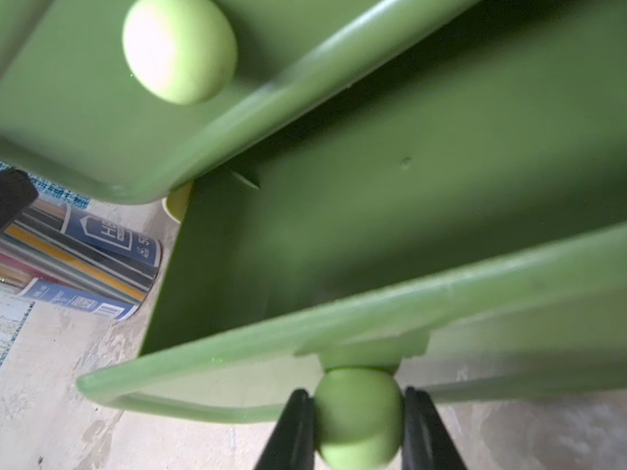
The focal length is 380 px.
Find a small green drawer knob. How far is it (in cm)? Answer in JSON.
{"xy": [179, 41], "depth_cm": 8.3}
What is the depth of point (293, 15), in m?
0.093
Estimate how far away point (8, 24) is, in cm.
9.2
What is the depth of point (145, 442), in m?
0.228
